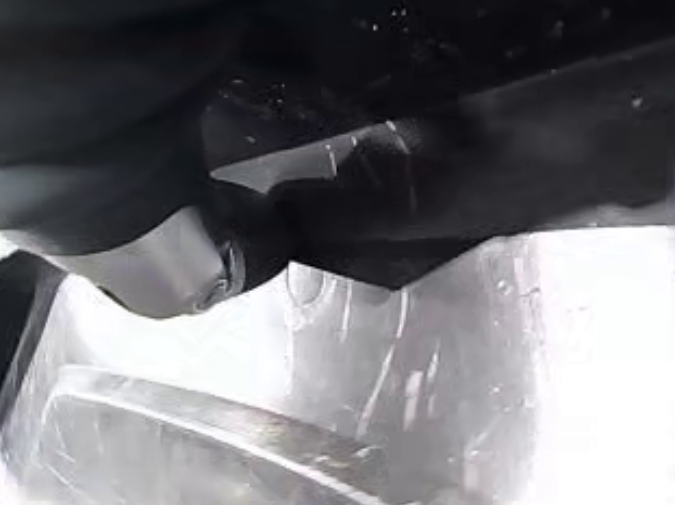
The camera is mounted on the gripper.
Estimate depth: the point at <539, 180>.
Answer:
9.9 centimetres.
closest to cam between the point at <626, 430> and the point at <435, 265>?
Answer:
The point at <626, 430>.
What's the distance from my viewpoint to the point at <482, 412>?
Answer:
10.6 centimetres.
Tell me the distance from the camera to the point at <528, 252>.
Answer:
10.2 centimetres.
